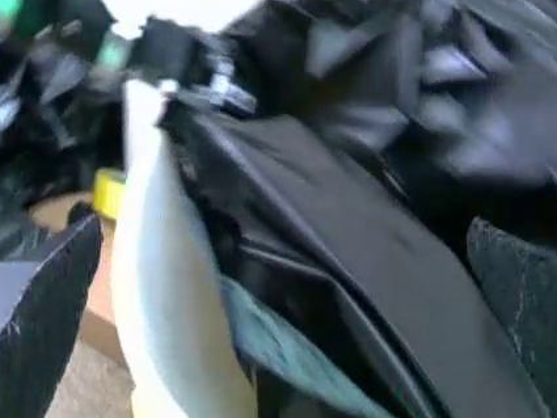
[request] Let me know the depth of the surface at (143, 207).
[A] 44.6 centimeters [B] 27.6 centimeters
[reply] B
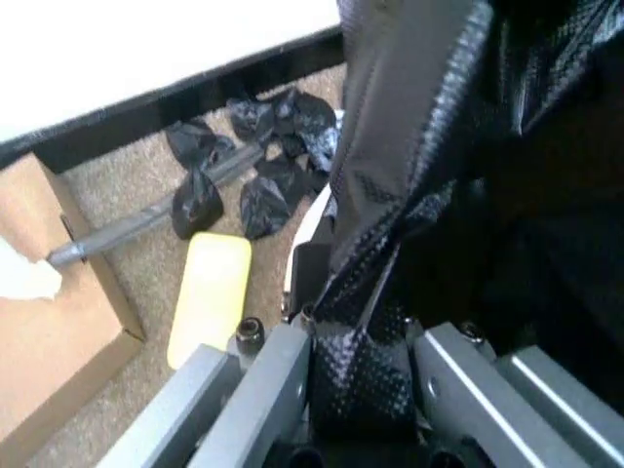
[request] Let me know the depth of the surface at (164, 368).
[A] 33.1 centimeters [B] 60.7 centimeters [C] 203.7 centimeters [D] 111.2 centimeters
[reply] A
